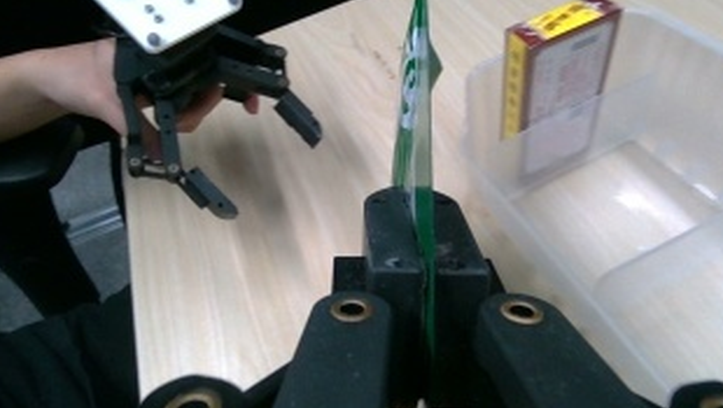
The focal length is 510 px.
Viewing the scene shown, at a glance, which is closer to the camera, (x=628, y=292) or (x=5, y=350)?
(x=628, y=292)

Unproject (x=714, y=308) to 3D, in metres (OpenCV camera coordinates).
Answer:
(0.201, 0.060, 0.291)

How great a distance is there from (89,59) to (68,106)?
1.52 inches

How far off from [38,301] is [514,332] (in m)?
0.62

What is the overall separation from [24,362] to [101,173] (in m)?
1.22

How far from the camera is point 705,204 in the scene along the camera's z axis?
0.33 m

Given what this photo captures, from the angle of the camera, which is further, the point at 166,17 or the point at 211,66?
the point at 211,66

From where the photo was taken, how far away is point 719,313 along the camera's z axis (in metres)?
0.29

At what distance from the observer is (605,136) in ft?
1.17

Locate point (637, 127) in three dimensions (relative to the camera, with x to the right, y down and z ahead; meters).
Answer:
(0.199, -0.056, 0.364)

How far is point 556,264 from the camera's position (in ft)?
0.89

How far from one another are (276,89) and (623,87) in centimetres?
23.1

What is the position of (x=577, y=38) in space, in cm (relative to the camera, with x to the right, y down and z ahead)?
(11.9, -9.2, 27.8)

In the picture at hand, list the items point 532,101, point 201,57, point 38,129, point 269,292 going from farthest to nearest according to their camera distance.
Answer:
point 38,129, point 269,292, point 201,57, point 532,101

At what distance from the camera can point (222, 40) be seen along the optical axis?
1.103ft

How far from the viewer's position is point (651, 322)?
0.29m

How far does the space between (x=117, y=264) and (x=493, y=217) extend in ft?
3.83

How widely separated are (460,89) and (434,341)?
1.296 ft

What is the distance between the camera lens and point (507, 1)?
20.38 inches

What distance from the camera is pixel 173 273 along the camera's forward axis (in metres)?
0.38

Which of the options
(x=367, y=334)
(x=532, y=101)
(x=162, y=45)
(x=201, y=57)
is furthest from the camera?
(x=201, y=57)

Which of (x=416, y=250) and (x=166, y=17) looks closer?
(x=416, y=250)

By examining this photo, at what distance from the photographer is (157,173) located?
0.31 metres
